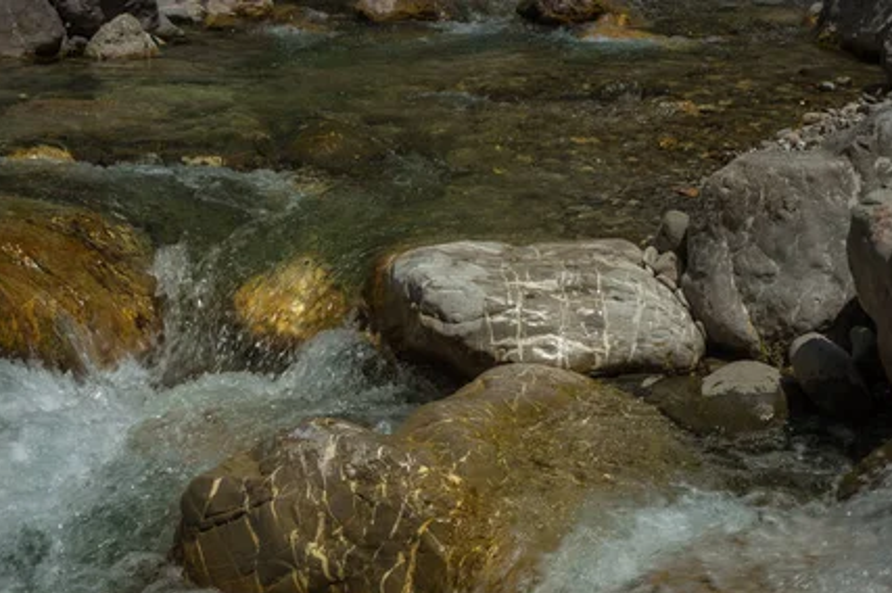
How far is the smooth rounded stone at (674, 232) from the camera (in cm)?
902.3
